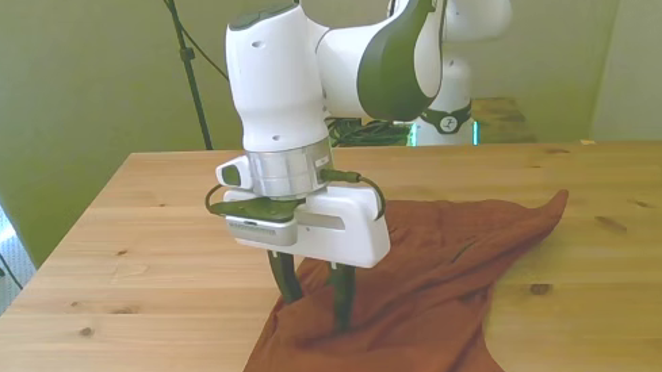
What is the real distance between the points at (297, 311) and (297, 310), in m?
0.002
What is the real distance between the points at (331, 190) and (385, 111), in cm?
9.4
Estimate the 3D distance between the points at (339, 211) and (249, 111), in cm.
12.7
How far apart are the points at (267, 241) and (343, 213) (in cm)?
12.3
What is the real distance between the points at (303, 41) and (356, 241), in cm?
19.6
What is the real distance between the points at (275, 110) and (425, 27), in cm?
16.9
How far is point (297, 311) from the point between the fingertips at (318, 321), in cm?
3.1
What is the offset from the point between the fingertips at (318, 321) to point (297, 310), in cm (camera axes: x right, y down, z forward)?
-2.7, -0.9, 1.4
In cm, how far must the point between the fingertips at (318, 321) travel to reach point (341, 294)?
7.1
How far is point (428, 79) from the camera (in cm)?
51.8
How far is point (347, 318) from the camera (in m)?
0.60
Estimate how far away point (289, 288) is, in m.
0.62
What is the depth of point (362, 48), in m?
0.52
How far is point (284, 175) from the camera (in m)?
0.52
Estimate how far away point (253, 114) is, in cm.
50.2
